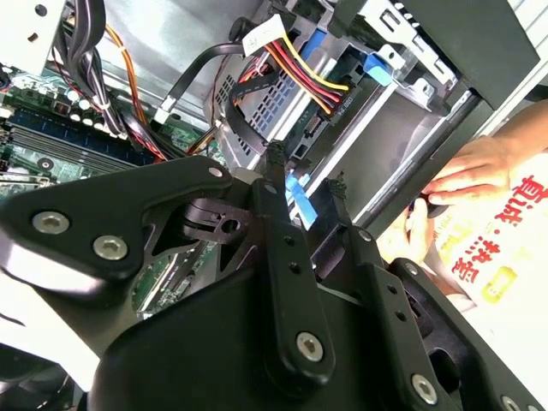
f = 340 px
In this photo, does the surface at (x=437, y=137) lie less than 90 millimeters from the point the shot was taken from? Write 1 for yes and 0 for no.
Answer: 0
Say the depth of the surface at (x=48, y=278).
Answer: 62 millimeters
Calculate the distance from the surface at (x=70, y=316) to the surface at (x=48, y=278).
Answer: 8 millimeters
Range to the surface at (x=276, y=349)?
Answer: 61 millimeters
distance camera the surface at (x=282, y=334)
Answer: 63 millimeters
